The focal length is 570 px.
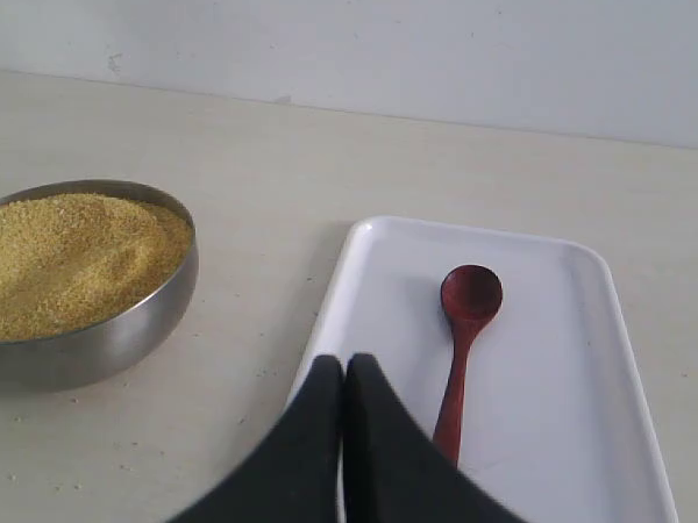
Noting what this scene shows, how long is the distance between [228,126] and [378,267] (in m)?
0.284

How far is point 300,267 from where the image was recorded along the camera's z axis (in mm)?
427

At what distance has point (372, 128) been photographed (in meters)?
0.615

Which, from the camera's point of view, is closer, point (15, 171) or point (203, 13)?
point (15, 171)

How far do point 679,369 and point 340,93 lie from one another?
1.453 ft

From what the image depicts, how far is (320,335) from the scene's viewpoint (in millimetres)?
366

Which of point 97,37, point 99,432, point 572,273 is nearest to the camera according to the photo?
point 99,432

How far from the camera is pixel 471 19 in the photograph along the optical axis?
57.0cm

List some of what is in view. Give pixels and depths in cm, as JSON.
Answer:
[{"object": "spoon", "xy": [461, 348], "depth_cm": 36.1}]

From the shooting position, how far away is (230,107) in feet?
2.141

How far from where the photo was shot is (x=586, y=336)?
1.232 feet

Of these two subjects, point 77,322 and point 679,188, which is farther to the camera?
point 679,188

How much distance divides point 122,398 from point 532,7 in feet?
1.630

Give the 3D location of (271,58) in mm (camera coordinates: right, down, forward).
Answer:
(-87, -228, 640)

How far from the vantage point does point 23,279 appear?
1.103 feet

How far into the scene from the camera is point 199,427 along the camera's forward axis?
319 millimetres

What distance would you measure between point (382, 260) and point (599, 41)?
0.331 metres

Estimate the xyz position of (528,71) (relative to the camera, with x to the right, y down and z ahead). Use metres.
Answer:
(0.185, -0.196, 0.587)
